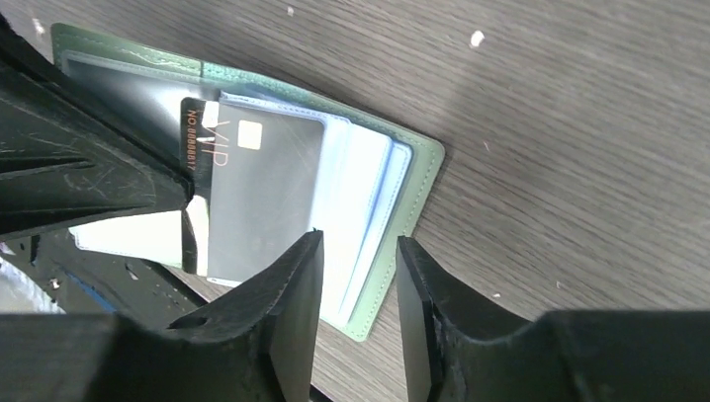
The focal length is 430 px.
What's the z-distance of point (537, 47) from the camera?

13.8 cm

Please tell me the depth of point (51, 132) as seen from the camera.

14.3 cm

what depth is point (538, 35) at

13.7 cm

How far is it from point (285, 325) over to point (538, 35)?

12.0 cm

Say whether point (285, 325) sits closer to the lens than point (589, 12) does. Write 1 for yes and 0 for no.

1

How far off is point (589, 12) from point (537, 47)?

1.8 cm

Point (255, 374) is less than 4.1 cm from camera, true? Write 1 for yes and 0 for no.

0

